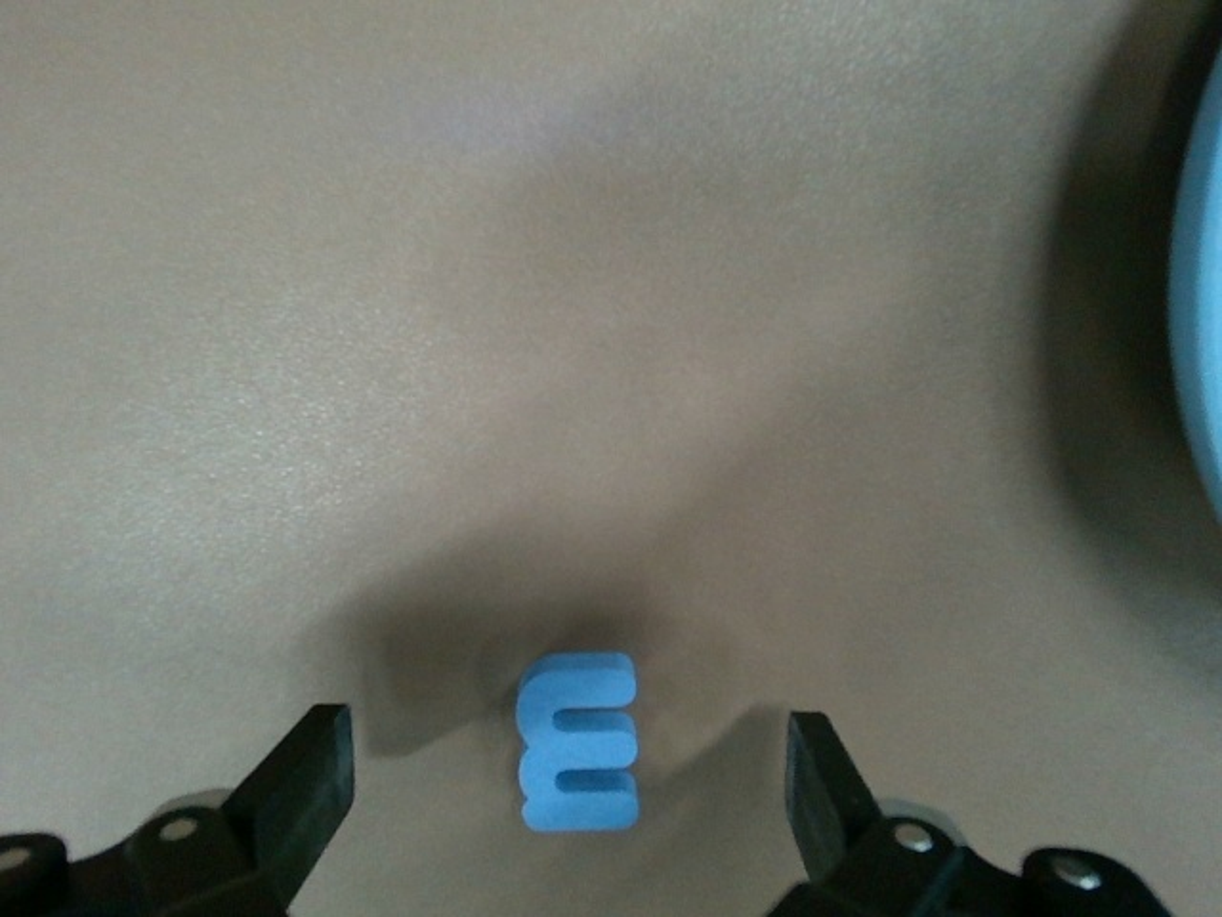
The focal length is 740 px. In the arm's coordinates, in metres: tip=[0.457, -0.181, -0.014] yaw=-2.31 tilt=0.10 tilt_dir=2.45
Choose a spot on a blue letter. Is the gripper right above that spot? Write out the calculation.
Blue letter: at (577, 742)
Spot straight below the gripper: (570, 746)
Gap right in the image: about 0.003 m
Gap up in the image: about 0.009 m
Image right, in the arm's axes = (cos(yaw), sin(yaw)) = (cos(-2.31), sin(-2.31)) = (-0.674, -0.739)
Image up, in the arm's axes = (-sin(yaw), cos(yaw)) = (0.739, -0.674)
Move = gap right * image right + gap up * image up = 0.003 * (-0.674, -0.739) + 0.009 * (0.739, -0.674) = (0.005, -0.008) m
Goal = tip + move = (0.457, -0.181) + (0.005, -0.008) = (0.462, -0.189) m
Length of the move = sqrt(0.005^2 + (-0.008)^2) = 0.009 m
Lined up (within 0.02 m)? 0.009 < 0.02, so yes
